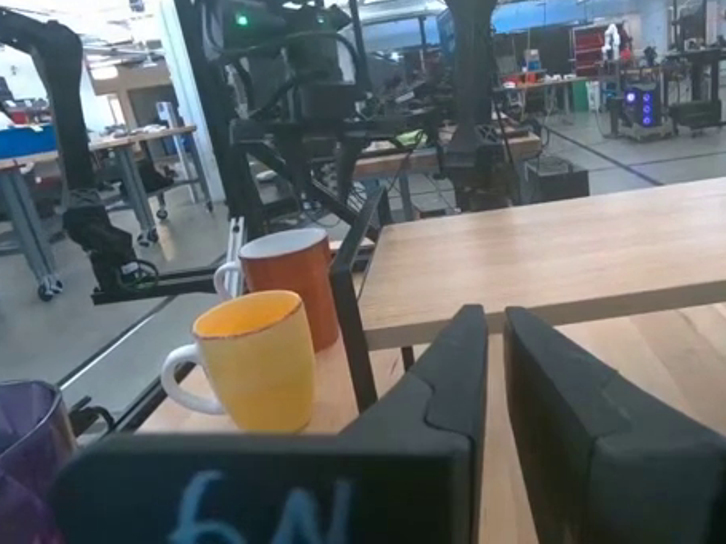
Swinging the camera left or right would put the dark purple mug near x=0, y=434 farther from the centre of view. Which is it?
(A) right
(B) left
(A) right
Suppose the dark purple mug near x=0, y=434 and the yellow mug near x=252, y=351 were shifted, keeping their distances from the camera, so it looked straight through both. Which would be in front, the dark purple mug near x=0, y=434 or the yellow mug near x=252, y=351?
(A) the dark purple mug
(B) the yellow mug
(A) the dark purple mug
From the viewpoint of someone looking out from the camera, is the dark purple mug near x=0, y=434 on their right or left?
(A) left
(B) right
(A) left
